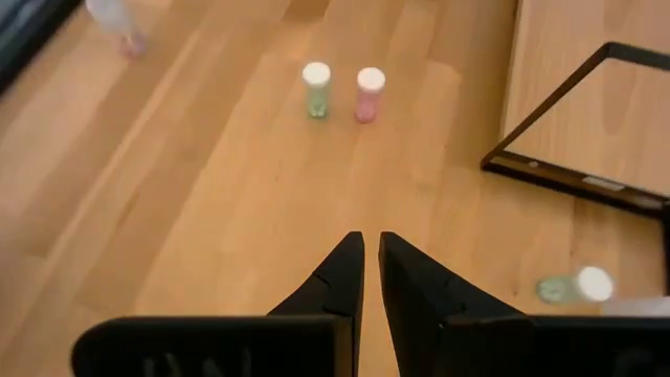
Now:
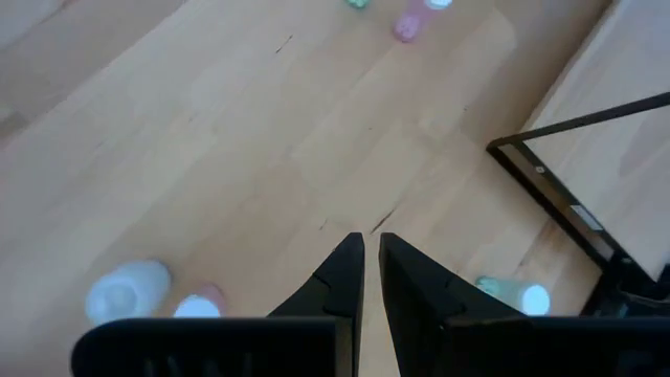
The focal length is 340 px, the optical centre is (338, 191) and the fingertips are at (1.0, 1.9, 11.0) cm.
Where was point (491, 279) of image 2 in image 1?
[551, 279]
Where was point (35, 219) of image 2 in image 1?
out of view
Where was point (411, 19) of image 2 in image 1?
[366, 104]
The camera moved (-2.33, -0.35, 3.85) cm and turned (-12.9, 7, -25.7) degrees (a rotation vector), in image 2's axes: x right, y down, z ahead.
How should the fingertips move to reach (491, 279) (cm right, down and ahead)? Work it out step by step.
Match in image 1: (551, 279)
Lens distortion: small
Without the rotation = (551, 279) rotated by (12.9, -7, 25.7) degrees = (453, 265)
Parallax in x = 453 - 491 = -38 px
Pixels from centre = 453 - 338 = 115 px
Depth = (focal length * move right - pixels from centre * move ahead) / parallax = (340 * (-2.33) - 115 * 3.85) / (-38) = (-792.2 - 442.75) / (-38) = -1234.95 / (-38) = 32.5 cm
Right of the camera = (x - centre x) * depth / focal length = (491 - 338) * 32.5 / 340 = 14.6 cm
Down from the camera = (y - centre y) * depth / focal length = (279 - 191) * 32.5 / 340 = 8.4 cm
Offset = (right, down, depth) - fingertips = (14.6, 8.4, 32.5) - (1.0, 1.9, 11.0) = (13.6, 6.5, 21.5) cm
Between the fingers? no
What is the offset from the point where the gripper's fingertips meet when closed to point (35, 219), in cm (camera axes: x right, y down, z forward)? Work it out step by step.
Match in image 1: out of view, so can't triangulate
Depth by eye ≈ 23.0 cm
Right of the camera ≈ -20.8 cm
Down from the camera ≈ 1.9 cm
Offset = (right, down, depth) - fingertips = (-20.8, 1.9, 23.0) - (1.0, 1.9, 11.0) = (-21.8, 0.0, 12.0) cm
Between the fingers? no
